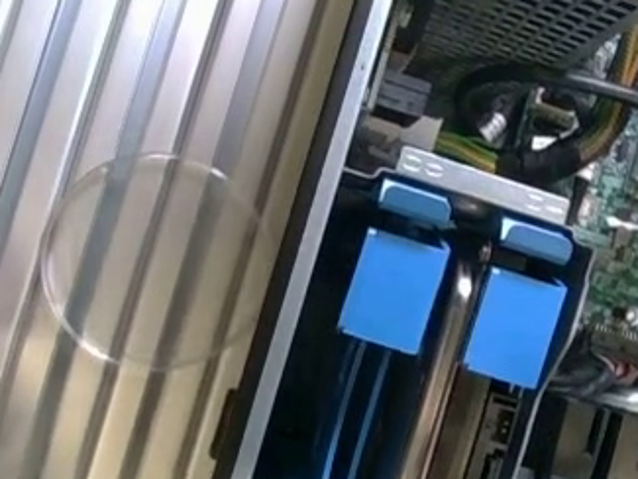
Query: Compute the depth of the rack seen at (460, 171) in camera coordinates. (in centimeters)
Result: 18.7 cm
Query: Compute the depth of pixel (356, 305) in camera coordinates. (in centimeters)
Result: 18.6 cm
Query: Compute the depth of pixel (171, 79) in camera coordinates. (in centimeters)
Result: 34.8 cm
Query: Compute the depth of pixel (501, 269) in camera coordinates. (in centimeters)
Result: 18.8 cm
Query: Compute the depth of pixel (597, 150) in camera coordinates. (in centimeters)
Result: 25.7 cm
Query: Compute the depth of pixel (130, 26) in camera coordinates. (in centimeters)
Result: 34.7 cm
